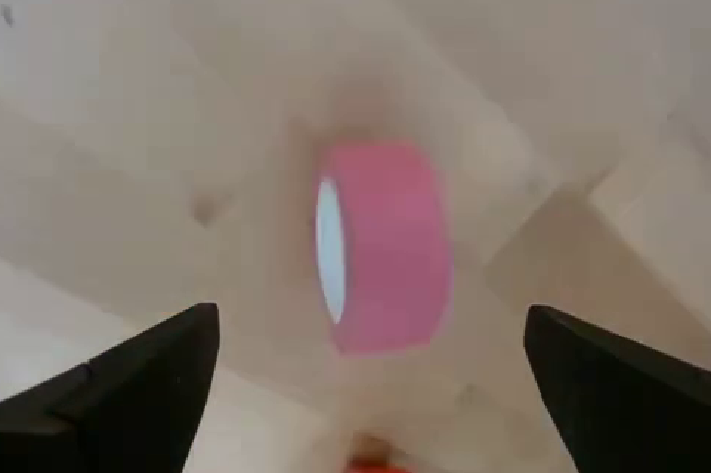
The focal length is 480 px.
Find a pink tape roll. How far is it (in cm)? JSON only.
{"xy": [383, 249], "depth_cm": 11.4}
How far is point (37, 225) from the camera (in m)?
0.153
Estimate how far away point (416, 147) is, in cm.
16.9
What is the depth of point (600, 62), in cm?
17.2
